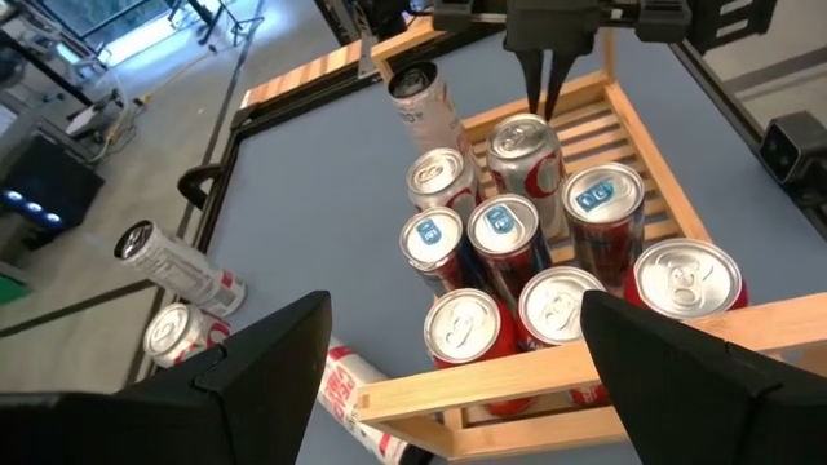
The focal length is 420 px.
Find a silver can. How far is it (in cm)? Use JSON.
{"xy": [604, 193], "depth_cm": 28.6}
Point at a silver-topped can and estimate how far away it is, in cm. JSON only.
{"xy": [685, 282], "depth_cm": 24.4}
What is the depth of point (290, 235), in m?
0.618
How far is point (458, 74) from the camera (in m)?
0.705
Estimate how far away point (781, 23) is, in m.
1.662
